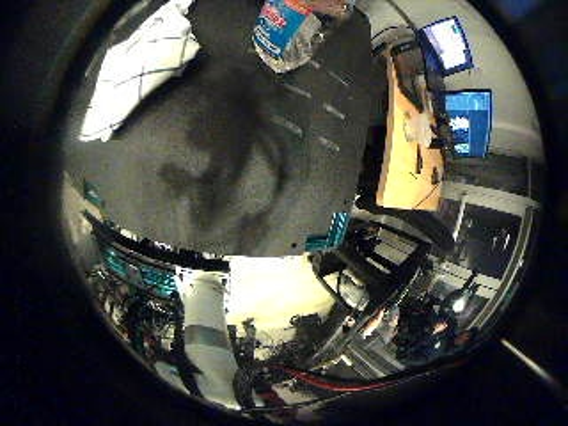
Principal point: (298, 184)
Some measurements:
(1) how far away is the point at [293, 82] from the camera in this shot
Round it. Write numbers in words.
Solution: Eighteen centimetres
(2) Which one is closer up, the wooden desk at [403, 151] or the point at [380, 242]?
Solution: The wooden desk at [403, 151]
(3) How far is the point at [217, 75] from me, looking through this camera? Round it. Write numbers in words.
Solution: Thirteen centimetres
